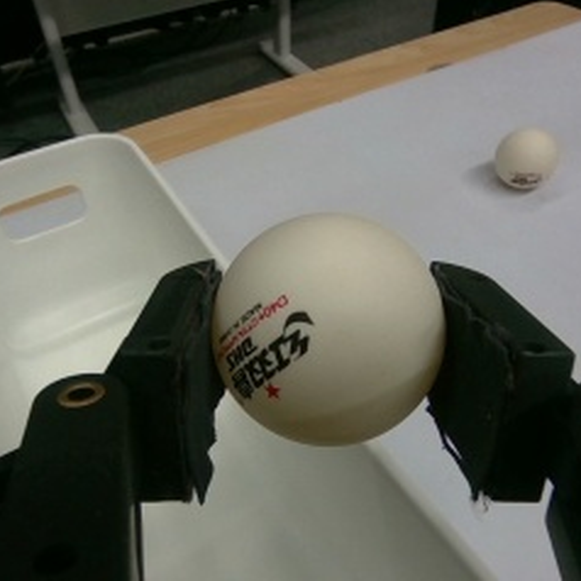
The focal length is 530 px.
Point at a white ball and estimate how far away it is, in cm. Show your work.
Position in the image: (526, 150)
Opposite edges: (496, 158), (557, 158)
Apparent size = 557 - 496 = 61 px
Actual size ≈ 3.9 cm
Distance = focal length × actual size / apparent size = 530 × 3.9 / 61 = 33.9 cm
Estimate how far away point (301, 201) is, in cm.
36.8
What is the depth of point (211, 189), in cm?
38.0
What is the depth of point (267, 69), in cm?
189.7
